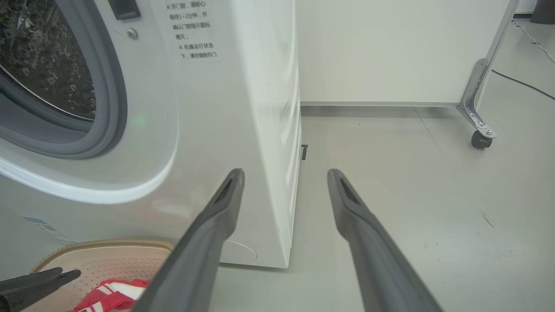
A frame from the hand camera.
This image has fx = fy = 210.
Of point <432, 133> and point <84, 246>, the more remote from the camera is point <432, 133>.
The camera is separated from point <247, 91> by seven inches.
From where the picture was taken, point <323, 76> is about thirty inches away.
